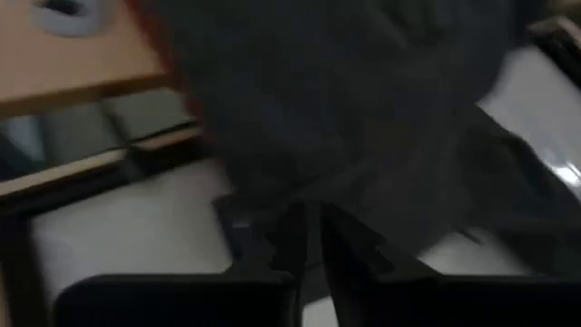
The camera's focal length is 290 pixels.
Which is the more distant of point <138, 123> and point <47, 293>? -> point <138, 123>
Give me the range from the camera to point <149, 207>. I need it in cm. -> 28.9
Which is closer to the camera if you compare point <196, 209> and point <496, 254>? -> point <196, 209>
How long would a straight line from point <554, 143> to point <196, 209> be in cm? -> 57.4
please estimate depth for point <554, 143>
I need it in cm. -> 48.7
